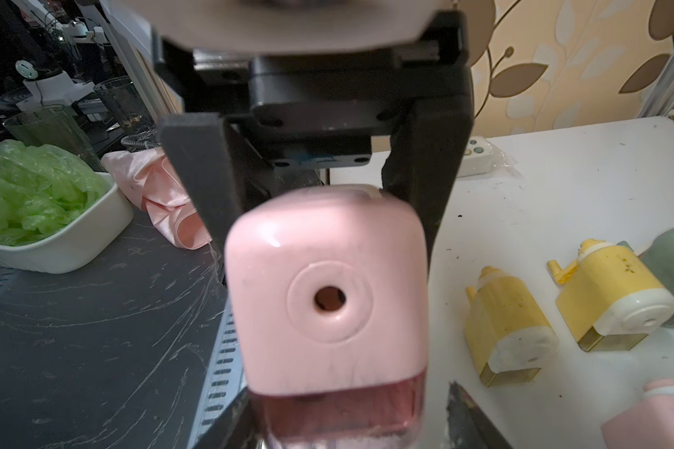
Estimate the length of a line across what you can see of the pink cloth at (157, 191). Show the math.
Real span ≈ 19.6 cm
Edges: (128, 152), (199, 247)
Span in pixels = √((199 − 128)² + (247 − 152)²) = 119 px
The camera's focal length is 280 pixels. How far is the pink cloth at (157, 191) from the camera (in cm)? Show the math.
Depth = focal length × real span / span in pixels = 280 × 19.6 / 119 = 46.1 cm
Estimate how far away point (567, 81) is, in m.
0.561
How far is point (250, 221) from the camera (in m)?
0.071
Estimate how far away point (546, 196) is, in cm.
43.4
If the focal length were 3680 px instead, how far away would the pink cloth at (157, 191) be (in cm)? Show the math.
Depth = focal length × real span / span in pixels = 3680 × 19.6 / 119 = 606.1 cm
